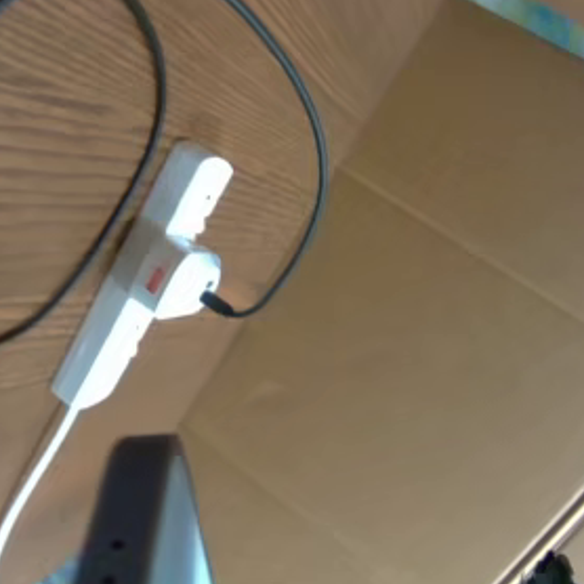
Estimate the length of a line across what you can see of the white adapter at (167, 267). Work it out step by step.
True size ≈ 20.0 cm
Edge pixels: (100, 400), (222, 161)
Size in pixels = √((222 − 100)² + (400 − 161)²) = 268 px
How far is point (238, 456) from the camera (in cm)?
89.0
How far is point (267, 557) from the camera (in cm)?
89.4
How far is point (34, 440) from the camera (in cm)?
53.9
